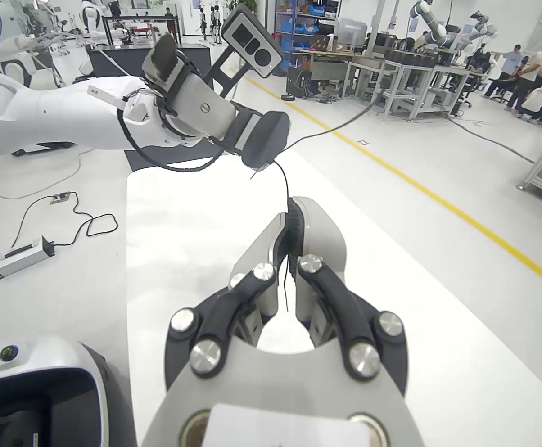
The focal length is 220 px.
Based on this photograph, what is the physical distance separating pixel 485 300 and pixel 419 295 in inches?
50.41

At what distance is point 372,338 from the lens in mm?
63

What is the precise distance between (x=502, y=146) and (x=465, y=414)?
13.838 ft

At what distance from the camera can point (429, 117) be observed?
3450mm

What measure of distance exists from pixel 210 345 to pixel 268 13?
19.846ft

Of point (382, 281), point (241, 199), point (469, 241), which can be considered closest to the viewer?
point (382, 281)

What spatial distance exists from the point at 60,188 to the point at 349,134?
3139mm

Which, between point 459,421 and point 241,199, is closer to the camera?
point 459,421

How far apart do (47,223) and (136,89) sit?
175.2 centimetres

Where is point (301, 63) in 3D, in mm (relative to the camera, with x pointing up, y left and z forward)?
(2992, -575, 3745)

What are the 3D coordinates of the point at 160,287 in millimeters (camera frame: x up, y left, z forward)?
(-123, 213, 421)

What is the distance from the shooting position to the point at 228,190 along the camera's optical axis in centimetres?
64.9

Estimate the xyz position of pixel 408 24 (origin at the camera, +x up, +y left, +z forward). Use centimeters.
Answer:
(383.1, -265.6, 358.6)

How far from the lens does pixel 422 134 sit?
2.927 metres

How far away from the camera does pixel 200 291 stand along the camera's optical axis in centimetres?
42.2

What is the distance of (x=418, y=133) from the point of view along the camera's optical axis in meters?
2.946

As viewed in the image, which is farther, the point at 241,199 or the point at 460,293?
the point at 460,293

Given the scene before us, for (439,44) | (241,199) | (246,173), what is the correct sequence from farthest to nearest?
(439,44), (246,173), (241,199)

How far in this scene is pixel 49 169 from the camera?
5.914 ft

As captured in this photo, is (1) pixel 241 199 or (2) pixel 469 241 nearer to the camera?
(1) pixel 241 199

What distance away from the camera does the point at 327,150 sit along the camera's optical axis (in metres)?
2.470

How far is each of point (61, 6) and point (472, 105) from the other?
8.218 meters

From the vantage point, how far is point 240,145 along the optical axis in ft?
0.726
